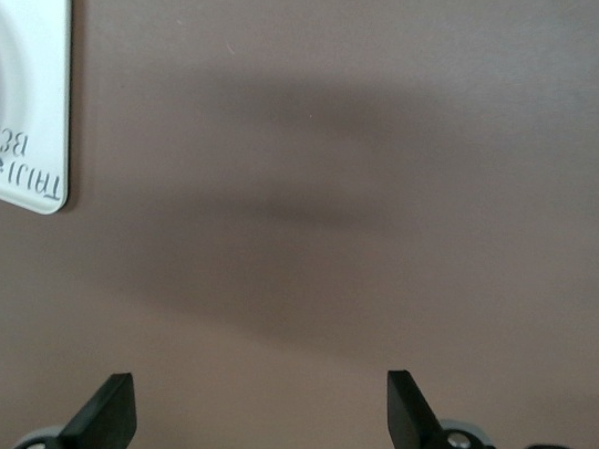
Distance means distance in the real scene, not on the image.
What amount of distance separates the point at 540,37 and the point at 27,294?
0.641 meters

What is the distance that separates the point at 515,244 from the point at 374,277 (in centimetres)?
12.6

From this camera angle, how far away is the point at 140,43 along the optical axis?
1.336 ft

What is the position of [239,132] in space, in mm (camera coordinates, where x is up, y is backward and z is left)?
(88, -407, 57)

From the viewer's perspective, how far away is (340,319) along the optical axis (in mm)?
439

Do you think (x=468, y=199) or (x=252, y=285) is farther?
(x=252, y=285)

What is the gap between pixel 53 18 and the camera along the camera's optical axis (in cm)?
42.0

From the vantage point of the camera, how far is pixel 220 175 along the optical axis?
42.7 centimetres

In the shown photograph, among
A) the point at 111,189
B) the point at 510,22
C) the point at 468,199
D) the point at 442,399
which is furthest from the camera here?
the point at 111,189

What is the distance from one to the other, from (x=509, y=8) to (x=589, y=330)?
275mm

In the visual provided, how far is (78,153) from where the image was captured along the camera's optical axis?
1.537 feet

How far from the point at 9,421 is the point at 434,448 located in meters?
0.790

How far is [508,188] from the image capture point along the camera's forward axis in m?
0.356

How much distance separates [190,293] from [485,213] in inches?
12.47

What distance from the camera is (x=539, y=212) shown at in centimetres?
35.5

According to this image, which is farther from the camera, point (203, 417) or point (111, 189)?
point (203, 417)

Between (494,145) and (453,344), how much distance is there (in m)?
0.191

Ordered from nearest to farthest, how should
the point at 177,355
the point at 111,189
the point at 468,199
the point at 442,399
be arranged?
the point at 468,199 → the point at 442,399 → the point at 111,189 → the point at 177,355

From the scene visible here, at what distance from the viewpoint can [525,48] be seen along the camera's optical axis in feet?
1.055

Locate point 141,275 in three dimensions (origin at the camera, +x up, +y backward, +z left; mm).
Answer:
(-60, -497, 185)

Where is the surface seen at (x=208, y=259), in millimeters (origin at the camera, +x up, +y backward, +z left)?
(-38, -463, 98)

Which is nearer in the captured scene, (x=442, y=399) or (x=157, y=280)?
(x=442, y=399)

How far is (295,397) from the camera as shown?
1.598ft
